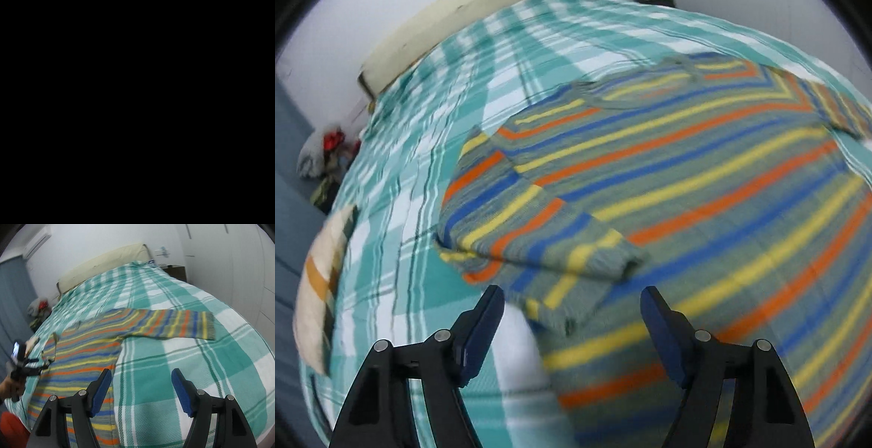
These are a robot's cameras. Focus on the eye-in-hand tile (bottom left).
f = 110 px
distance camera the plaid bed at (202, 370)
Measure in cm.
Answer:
17.0 centimeters
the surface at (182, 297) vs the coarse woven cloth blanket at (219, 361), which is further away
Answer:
the surface at (182, 297)
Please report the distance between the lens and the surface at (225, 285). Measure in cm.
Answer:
77.9 centimeters
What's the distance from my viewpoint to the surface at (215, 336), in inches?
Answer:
8.1 inches
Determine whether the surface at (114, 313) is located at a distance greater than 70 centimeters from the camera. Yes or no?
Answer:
no
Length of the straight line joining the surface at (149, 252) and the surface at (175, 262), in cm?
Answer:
49.0 centimeters
